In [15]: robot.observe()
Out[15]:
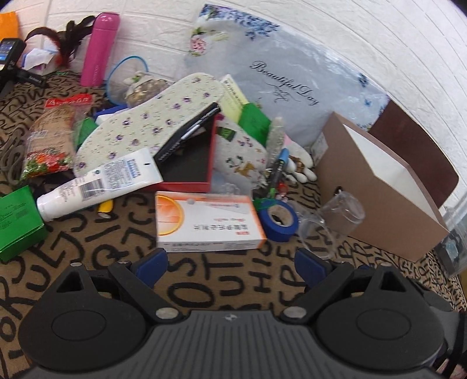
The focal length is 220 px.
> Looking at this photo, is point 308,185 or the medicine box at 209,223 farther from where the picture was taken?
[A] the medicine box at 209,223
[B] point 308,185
[B] point 308,185
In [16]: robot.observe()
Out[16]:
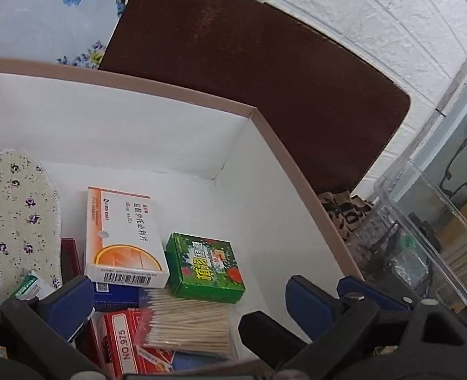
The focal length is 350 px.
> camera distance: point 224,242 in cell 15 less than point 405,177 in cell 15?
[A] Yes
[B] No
[A] Yes
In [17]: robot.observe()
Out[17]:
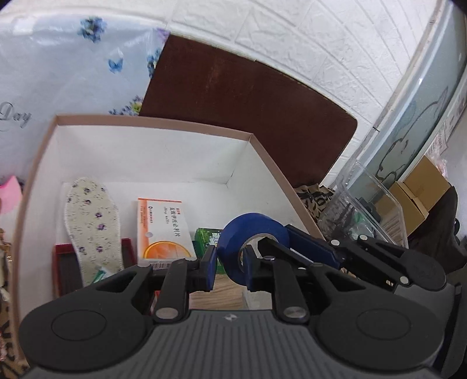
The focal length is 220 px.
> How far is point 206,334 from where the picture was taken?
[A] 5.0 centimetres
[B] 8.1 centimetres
[A] 5.0 centimetres
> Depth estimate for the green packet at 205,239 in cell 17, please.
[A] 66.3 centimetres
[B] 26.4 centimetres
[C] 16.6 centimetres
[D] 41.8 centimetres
[B] 26.4 centimetres
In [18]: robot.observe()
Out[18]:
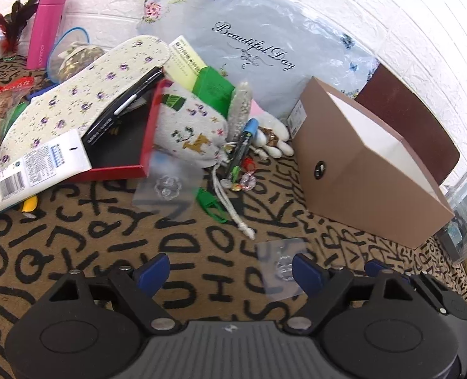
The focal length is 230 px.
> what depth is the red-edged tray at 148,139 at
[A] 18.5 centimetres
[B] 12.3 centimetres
[A] 18.5 centimetres
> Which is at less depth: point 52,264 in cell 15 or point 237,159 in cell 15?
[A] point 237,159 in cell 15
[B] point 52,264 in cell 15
[B] point 52,264 in cell 15
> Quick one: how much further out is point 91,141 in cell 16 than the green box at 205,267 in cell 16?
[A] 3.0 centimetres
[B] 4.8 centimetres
[B] 4.8 centimetres
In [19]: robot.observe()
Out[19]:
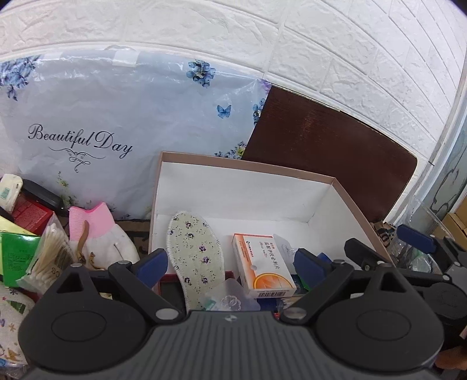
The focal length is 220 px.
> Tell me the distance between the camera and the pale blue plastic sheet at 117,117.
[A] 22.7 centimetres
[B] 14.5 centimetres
[A] 22.7 centimetres
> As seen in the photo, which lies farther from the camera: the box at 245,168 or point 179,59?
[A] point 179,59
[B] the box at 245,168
[B] the box at 245,168
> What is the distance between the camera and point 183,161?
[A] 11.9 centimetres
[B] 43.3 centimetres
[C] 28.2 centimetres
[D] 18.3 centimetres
[C] 28.2 centimetres
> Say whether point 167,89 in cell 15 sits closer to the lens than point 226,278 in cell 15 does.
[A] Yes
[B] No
[B] No
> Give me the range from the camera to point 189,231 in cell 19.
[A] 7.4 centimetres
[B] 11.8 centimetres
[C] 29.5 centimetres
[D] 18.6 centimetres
[C] 29.5 centimetres
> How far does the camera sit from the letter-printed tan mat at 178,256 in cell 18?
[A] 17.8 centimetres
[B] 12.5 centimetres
[A] 17.8 centimetres
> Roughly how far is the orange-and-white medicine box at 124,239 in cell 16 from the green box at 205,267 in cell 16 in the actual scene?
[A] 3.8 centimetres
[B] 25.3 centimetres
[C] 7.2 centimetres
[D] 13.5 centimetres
[C] 7.2 centimetres
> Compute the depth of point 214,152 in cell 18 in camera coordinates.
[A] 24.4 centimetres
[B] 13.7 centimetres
[A] 24.4 centimetres
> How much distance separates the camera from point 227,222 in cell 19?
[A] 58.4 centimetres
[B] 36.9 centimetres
[B] 36.9 centimetres
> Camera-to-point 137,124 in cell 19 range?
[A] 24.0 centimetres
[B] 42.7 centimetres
[A] 24.0 centimetres
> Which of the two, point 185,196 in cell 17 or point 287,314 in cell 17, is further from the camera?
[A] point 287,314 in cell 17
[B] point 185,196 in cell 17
[B] point 185,196 in cell 17
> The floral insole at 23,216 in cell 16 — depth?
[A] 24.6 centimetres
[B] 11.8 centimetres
[A] 24.6 centimetres
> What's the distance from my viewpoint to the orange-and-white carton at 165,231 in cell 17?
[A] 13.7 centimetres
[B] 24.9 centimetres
[B] 24.9 centimetres
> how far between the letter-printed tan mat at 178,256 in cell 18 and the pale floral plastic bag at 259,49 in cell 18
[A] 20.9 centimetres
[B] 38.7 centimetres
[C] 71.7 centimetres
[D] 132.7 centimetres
[B] 38.7 centimetres
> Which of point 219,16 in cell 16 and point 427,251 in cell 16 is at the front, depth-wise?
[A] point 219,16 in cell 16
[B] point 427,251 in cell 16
[A] point 219,16 in cell 16
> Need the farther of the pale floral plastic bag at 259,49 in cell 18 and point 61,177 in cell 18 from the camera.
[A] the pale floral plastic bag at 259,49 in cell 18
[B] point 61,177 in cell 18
[A] the pale floral plastic bag at 259,49 in cell 18
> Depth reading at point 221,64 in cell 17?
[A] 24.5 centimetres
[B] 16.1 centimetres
[A] 24.5 centimetres
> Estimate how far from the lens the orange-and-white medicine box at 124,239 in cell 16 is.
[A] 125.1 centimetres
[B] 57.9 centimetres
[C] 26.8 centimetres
[C] 26.8 centimetres
